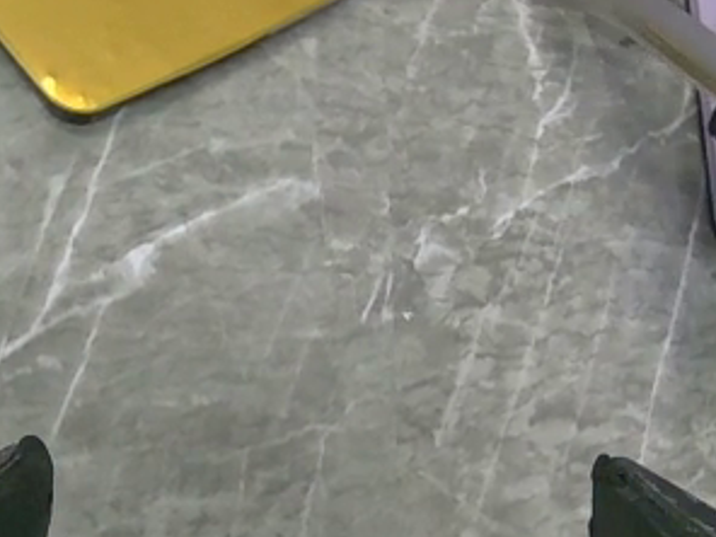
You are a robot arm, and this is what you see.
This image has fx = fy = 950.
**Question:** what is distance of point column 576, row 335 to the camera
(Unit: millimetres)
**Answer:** Around 467 mm.

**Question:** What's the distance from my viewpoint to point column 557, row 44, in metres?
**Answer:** About 0.530 m.

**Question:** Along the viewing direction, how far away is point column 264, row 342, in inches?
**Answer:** It's about 15.6 in away.

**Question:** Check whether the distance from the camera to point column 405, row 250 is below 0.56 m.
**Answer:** Yes.

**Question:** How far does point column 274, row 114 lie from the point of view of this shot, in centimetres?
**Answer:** About 43.6 cm.

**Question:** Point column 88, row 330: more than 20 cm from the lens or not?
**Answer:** Yes.

